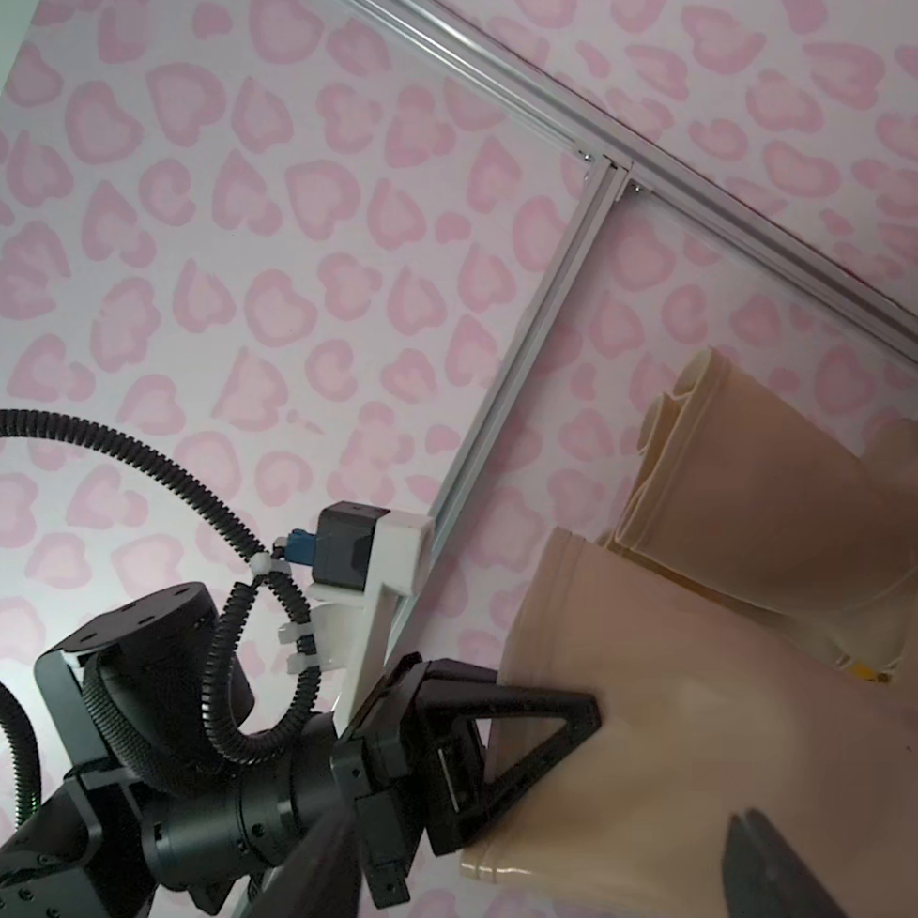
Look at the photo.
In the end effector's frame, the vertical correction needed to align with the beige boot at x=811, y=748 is 13 cm down.
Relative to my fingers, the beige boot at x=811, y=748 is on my right.
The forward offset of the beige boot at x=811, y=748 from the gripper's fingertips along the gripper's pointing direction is 13 cm.
